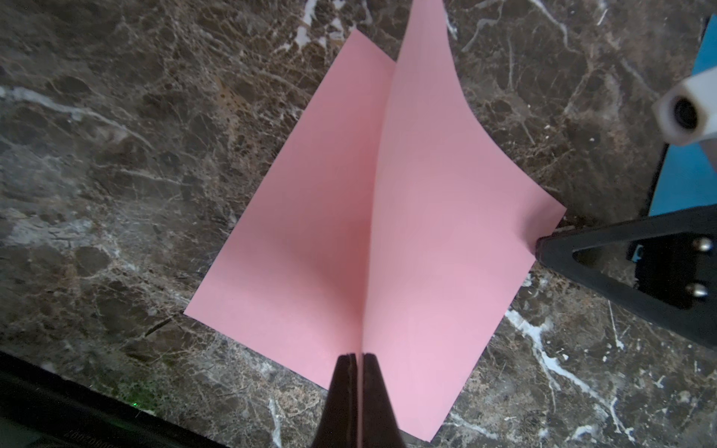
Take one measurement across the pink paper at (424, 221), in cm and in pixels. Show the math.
True size ≈ 19.1 cm
Edges: (286, 141), (524, 279)
Size in pixels = sqrt((524 - 286)^2 + (279 - 141)^2) = 275 px
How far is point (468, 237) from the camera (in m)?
0.18
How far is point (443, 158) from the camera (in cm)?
17.1
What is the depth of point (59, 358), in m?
0.14
